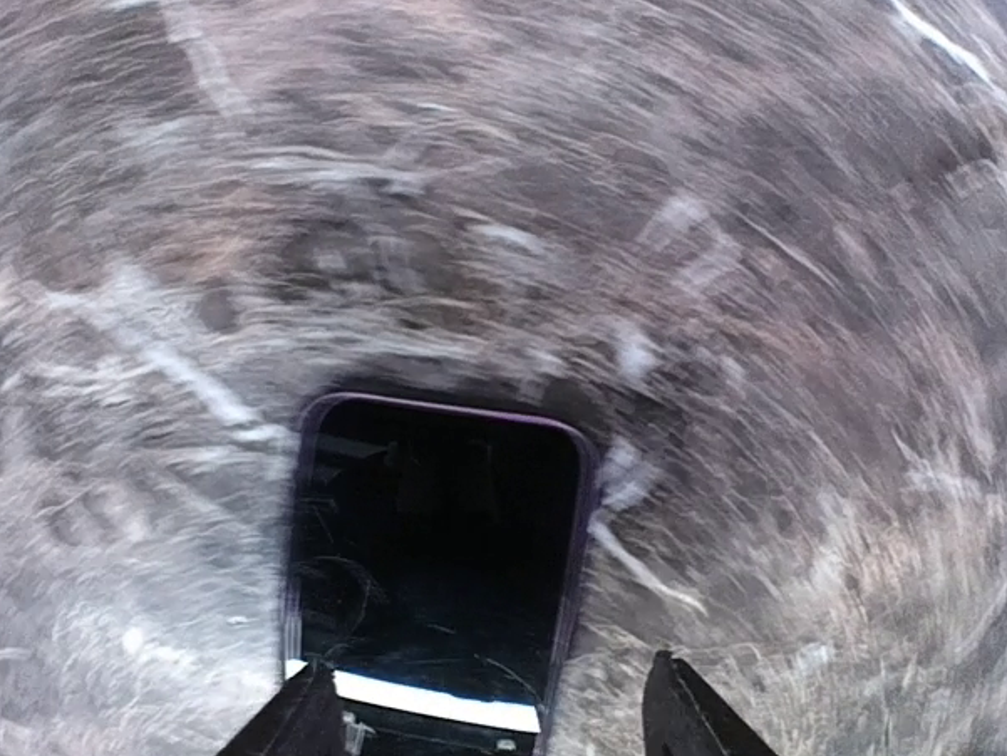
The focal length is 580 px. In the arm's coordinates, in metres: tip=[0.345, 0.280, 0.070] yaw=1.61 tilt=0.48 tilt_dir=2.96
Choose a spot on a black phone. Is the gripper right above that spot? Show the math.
Black phone: at (443, 512)
Where the gripper would land: (472, 599)
Gap right in the image ≈ -0.007 m
Gap up in the image ≈ 0.024 m
Image right, in the arm's axes = (cos(yaw), sin(yaw)) = (cos(1.61), sin(1.61)) = (-0.039, 0.999)
Image up, in the arm's axes = (-sin(yaw), cos(yaw)) = (-0.999, -0.039)
Move = gap right · image right + gap up · image up = -0.007 · (-0.039, 0.999) + 0.024 · (-0.999, -0.039) = (-0.024, -0.008) m
New position = tip + move = (0.345, 0.280) + (-0.024, -0.008) = (0.321, 0.272) m
Length of the move = √((-0.024)² + (-0.008)²) = 0.025 m
Lined up (within 0.02 m)? 0.025 ≥ 0.02, so no
